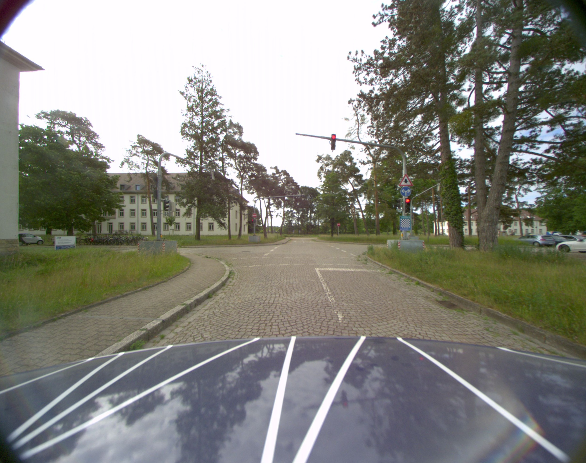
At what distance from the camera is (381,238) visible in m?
30.9

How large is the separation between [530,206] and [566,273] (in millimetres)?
89175

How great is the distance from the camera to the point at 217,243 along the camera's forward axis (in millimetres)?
25476

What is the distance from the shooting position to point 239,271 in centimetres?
969

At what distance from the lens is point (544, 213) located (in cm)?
7204

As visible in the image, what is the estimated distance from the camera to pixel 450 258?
9423 millimetres

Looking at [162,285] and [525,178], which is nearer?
[162,285]

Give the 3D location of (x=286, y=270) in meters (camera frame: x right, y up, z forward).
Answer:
(-0.33, -1.62, 9.14)

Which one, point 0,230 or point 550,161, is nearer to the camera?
point 550,161

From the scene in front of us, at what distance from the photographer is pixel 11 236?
12.3 m

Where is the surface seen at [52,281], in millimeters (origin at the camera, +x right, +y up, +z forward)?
(-6319, -1245, 5377)

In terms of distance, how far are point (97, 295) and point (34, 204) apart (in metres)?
28.4

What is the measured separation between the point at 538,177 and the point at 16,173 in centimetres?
3254

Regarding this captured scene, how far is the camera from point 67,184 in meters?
24.3

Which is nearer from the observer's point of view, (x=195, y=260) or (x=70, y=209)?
(x=195, y=260)

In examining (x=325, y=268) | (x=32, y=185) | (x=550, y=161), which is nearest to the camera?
(x=325, y=268)

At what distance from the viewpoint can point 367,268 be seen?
1003 centimetres

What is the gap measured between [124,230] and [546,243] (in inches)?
3139

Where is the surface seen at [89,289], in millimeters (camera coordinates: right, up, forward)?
(-4695, -1281, 4725)

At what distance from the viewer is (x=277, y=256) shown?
14115 millimetres

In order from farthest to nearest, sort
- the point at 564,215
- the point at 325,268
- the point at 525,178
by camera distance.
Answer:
the point at 564,215 → the point at 525,178 → the point at 325,268

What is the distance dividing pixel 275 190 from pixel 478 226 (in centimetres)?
2699

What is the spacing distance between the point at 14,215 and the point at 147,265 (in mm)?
13626
